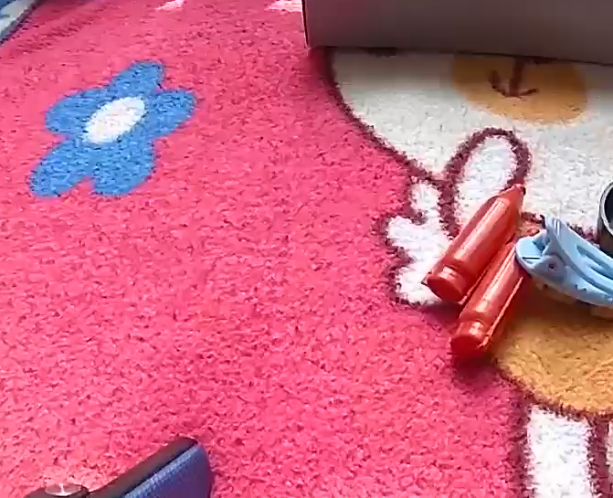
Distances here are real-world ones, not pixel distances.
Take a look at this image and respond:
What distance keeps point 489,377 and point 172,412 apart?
0.078 m

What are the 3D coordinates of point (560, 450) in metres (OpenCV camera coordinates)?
(0.057, 0.046, 0.142)

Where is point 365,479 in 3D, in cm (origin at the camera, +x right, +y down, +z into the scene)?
(1.2, 5.1, 14.5)

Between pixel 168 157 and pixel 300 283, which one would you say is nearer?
pixel 300 283

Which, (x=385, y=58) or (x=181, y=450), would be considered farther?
(x=385, y=58)

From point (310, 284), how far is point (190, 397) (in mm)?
45

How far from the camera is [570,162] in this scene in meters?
0.207

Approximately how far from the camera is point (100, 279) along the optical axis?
196 millimetres

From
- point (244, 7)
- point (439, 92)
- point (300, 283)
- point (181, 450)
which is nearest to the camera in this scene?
point (181, 450)

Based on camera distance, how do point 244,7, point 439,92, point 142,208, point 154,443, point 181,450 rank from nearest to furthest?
point 181,450 → point 154,443 → point 142,208 → point 439,92 → point 244,7

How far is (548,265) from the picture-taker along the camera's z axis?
16.1 cm

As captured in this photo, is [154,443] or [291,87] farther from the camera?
[291,87]

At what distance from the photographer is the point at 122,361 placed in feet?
0.577

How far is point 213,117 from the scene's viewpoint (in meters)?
0.244

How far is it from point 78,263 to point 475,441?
5.03 inches

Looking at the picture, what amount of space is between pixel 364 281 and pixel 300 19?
0.150m

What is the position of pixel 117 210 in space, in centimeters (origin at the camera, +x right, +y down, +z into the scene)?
(-6.2, -1.3, 21.6)

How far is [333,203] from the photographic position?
207 millimetres

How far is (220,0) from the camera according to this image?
30.3 centimetres

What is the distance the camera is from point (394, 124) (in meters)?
0.228

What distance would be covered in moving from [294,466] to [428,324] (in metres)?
0.051

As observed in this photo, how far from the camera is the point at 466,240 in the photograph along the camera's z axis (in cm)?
17.3

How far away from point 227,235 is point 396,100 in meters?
0.081
